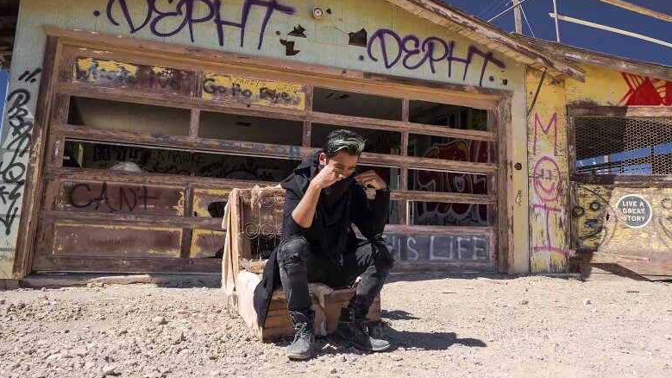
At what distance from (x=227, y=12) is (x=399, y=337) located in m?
4.96

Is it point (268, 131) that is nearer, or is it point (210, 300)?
point (210, 300)

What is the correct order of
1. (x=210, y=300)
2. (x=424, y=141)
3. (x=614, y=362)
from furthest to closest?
(x=424, y=141) → (x=210, y=300) → (x=614, y=362)

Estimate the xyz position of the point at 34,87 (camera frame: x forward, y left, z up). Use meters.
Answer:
(6.16, 3.36, 1.15)

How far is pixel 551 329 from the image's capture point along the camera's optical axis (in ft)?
13.5

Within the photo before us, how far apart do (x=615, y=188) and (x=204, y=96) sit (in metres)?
6.51

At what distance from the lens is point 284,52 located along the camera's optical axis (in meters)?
7.09

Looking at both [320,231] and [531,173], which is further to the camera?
[531,173]

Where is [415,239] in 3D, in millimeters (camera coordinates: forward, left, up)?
(7586, -1146, -718)

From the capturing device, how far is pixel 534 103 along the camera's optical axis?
828 cm

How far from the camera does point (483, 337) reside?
3.76 m

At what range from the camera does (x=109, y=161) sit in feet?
40.0

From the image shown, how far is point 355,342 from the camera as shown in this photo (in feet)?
11.2

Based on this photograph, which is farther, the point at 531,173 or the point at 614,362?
the point at 531,173

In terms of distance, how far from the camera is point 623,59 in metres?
8.70

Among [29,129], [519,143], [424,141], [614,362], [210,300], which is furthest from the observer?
[424,141]

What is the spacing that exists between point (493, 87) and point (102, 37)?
552 cm

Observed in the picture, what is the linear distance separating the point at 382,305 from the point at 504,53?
16.2 ft

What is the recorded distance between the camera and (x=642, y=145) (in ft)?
29.4

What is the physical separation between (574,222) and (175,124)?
8.28 metres

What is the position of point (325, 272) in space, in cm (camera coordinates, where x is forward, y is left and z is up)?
(358, 6, -55)

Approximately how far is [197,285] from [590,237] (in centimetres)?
611

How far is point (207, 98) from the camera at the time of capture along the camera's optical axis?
6835 millimetres
